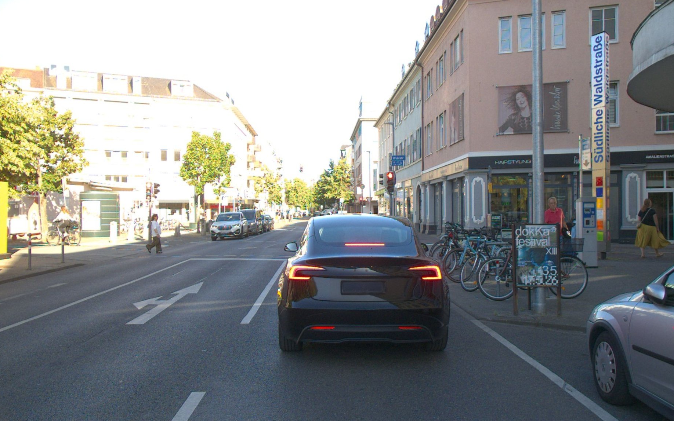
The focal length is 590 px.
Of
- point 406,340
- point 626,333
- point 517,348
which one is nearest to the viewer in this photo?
point 626,333

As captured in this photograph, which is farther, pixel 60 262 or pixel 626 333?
pixel 60 262

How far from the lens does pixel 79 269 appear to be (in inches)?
686

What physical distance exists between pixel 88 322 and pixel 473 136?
71.6 feet

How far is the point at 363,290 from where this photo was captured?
568 centimetres

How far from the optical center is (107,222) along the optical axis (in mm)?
36691

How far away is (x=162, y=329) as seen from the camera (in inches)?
301

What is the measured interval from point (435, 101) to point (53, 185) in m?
22.5

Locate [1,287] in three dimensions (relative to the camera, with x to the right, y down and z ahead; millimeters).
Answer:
(-7690, 1681, 13663)

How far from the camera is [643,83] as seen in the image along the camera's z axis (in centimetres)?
1102

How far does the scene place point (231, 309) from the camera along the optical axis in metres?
9.29

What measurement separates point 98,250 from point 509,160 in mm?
18486

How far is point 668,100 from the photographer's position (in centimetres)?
1289

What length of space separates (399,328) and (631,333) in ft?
6.57

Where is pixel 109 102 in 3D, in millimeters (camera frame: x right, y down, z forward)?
(-30137, -13700, 78977)

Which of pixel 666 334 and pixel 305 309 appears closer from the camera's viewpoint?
pixel 666 334

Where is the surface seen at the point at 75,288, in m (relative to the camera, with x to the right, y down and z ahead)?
(-5.60, 1.60, 12.74)

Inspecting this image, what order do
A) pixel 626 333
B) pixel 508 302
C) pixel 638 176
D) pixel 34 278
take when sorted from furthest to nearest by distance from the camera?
pixel 638 176
pixel 34 278
pixel 508 302
pixel 626 333

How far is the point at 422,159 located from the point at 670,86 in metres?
28.4

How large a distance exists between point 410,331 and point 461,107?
2459 centimetres

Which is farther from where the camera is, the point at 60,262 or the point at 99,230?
the point at 99,230

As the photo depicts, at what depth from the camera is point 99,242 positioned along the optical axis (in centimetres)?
3038

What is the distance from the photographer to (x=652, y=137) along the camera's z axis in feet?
81.6
